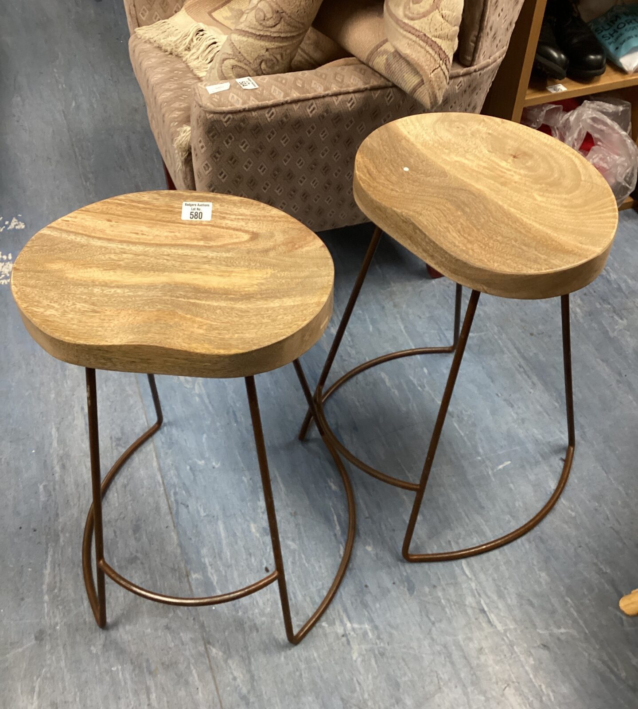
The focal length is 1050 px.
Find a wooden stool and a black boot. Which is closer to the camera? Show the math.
Wooden stool: pixel (178, 326), depth ≈ 136.1 cm
Black boot: pixel (549, 52), depth ≈ 223.6 cm
Compare the depths: 136.1 < 223.6
Closer: wooden stool
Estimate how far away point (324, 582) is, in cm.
176.4
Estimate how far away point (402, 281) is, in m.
2.297
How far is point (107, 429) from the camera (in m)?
1.977
